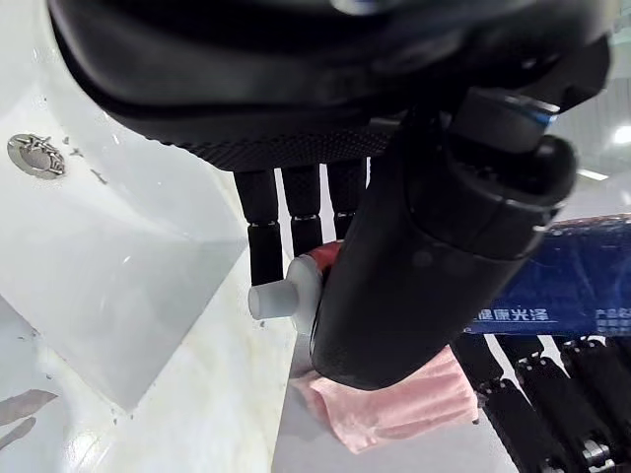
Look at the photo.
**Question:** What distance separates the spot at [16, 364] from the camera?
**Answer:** ~18.5 cm

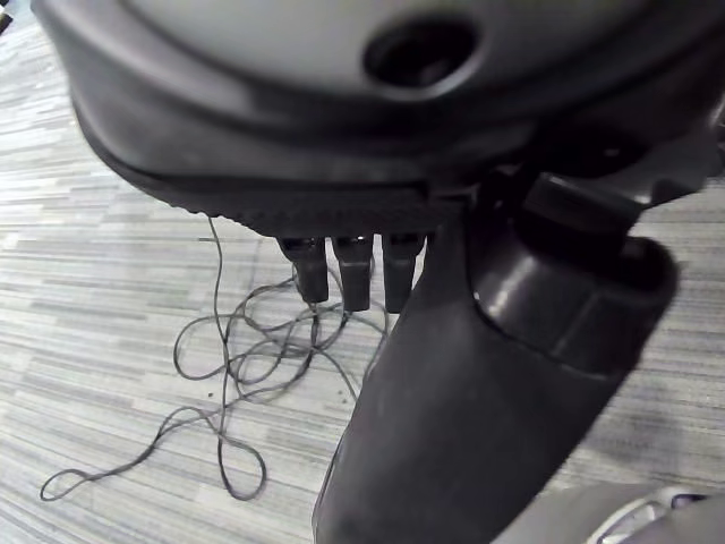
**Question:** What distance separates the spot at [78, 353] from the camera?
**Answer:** ~79.1 cm

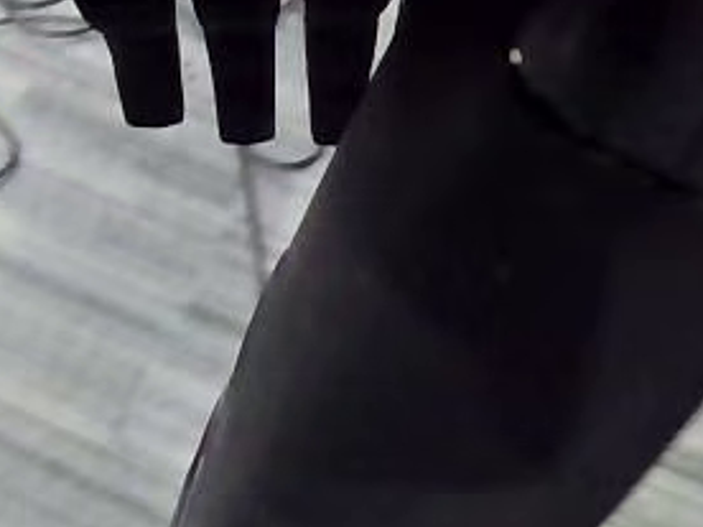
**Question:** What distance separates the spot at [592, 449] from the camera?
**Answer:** ~7.6 cm

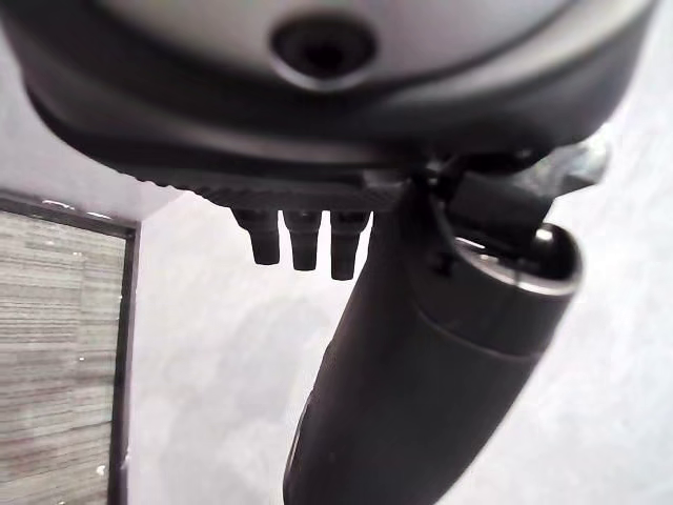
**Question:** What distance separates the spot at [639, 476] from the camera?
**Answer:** ~22.6 cm

